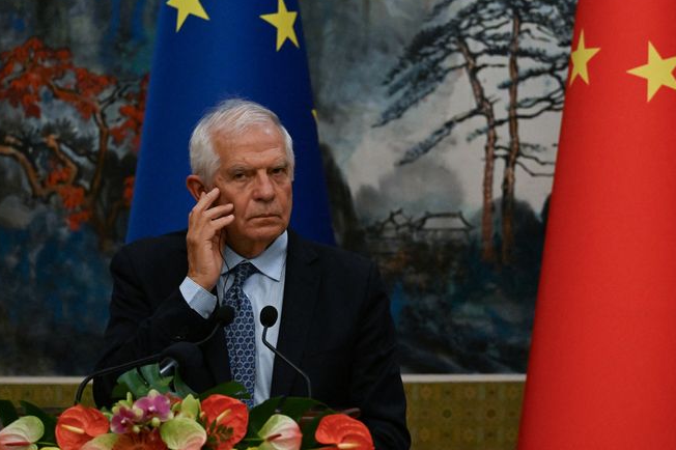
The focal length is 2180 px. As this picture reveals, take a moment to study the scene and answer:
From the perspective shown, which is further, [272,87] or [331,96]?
[331,96]

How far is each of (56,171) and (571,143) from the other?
2988 mm

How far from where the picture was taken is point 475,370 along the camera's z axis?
30.0ft

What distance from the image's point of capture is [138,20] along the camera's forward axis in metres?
9.13

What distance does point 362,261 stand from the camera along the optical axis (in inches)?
220

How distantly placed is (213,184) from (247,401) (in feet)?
1.74

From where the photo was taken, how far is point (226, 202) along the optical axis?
5.20 m

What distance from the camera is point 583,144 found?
22.0 feet

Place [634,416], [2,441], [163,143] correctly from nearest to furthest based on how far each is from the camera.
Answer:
[2,441], [634,416], [163,143]

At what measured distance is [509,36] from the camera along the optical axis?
29.5 ft

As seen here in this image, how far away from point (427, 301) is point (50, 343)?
1.60 metres

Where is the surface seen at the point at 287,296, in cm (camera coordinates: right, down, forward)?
(-12, 17, 535)

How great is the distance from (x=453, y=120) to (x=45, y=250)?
180cm

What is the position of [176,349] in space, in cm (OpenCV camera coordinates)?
(-31, 24, 421)

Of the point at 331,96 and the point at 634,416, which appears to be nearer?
the point at 634,416

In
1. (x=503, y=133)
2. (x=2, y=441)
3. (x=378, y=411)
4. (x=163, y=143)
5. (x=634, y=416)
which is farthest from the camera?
(x=503, y=133)

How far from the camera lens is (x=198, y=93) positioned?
756 centimetres

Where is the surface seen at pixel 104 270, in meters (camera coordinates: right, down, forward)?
(-0.98, 0.19, 9.16)

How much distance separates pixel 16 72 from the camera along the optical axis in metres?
9.12

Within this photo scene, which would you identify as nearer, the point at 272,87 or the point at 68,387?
the point at 272,87

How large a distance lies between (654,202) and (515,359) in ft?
8.99

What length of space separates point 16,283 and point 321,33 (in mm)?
1658

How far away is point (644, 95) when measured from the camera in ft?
21.5
